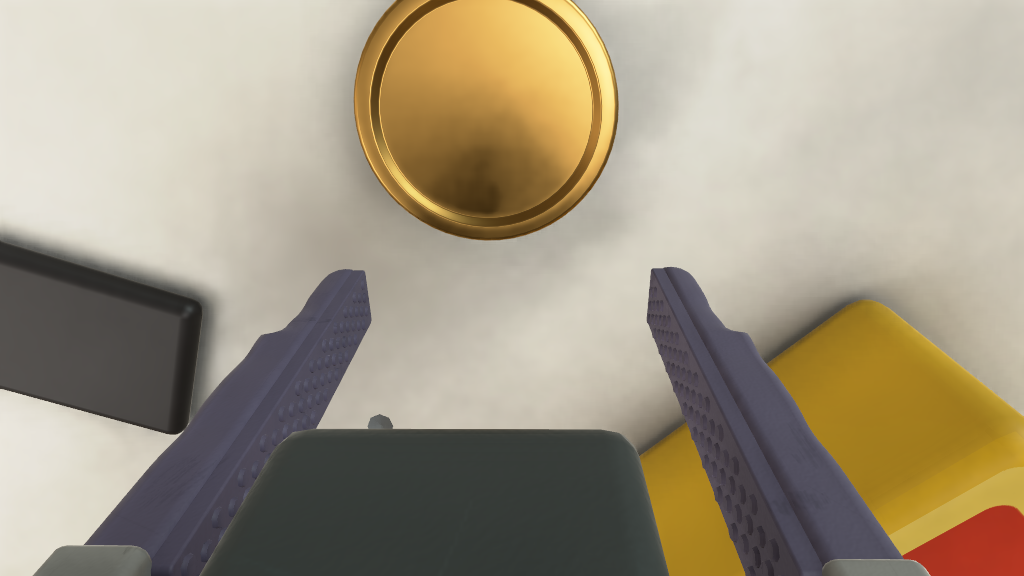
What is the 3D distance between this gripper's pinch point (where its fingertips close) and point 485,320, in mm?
73

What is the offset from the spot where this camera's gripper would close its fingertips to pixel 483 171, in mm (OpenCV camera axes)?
(-7, -36, 2)

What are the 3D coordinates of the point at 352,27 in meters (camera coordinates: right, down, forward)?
(-0.054, -0.087, 0.195)

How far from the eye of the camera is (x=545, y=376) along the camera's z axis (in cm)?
25.1

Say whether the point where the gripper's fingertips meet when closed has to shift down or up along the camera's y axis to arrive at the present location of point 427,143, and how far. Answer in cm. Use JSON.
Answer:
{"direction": "up", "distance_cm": 4.4}

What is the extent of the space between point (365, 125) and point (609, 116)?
69 mm

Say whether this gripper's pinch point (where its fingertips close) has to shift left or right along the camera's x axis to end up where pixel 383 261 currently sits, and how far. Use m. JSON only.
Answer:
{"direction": "left", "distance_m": 0.050}

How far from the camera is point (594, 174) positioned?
6.63 inches

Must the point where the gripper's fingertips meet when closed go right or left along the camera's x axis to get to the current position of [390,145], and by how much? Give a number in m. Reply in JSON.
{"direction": "left", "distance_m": 0.034}

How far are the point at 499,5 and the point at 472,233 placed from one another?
0.063 m

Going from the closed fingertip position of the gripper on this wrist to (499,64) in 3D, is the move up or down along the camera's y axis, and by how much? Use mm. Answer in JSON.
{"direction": "up", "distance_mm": 63}

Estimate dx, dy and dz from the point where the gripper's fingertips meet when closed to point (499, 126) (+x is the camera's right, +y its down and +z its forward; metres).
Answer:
(-0.002, -0.048, -0.003)

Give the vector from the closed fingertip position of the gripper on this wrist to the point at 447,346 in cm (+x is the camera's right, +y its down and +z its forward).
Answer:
(-2.6, 2.3, 7.8)

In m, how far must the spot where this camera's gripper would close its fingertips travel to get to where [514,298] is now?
0.067

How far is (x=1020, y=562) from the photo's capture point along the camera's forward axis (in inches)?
6.56

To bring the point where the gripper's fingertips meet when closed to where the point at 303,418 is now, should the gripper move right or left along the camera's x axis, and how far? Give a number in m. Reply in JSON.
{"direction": "left", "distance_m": 0.042}

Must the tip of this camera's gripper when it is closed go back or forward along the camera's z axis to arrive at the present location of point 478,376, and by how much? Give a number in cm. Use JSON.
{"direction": "forward", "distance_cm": 8.3}

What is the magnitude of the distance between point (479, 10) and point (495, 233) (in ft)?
0.201

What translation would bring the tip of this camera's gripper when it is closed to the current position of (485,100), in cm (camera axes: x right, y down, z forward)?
(-0.6, -5.4, -0.6)

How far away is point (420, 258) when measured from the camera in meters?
0.230
